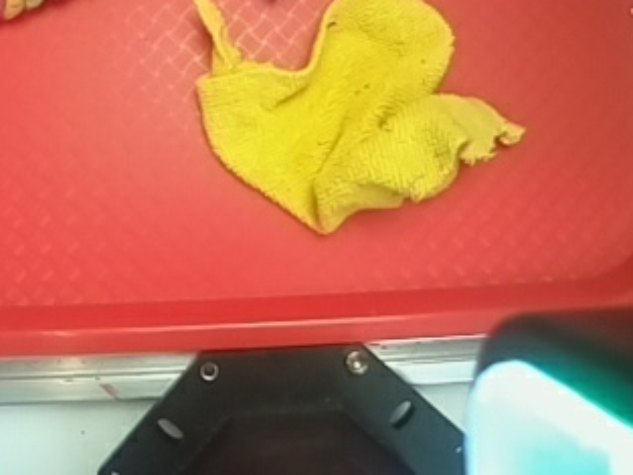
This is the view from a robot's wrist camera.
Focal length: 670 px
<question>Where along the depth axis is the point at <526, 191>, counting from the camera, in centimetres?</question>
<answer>30.3cm</answer>
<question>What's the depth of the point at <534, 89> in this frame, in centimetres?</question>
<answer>30.1cm</answer>
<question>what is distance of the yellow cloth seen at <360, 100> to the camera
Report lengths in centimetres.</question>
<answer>27.6cm</answer>
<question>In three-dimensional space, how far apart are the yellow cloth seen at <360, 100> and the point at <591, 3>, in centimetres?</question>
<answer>12.0cm</answer>
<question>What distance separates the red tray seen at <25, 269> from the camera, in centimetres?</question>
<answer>27.1cm</answer>
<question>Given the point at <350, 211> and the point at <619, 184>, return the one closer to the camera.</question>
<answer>The point at <350, 211></answer>
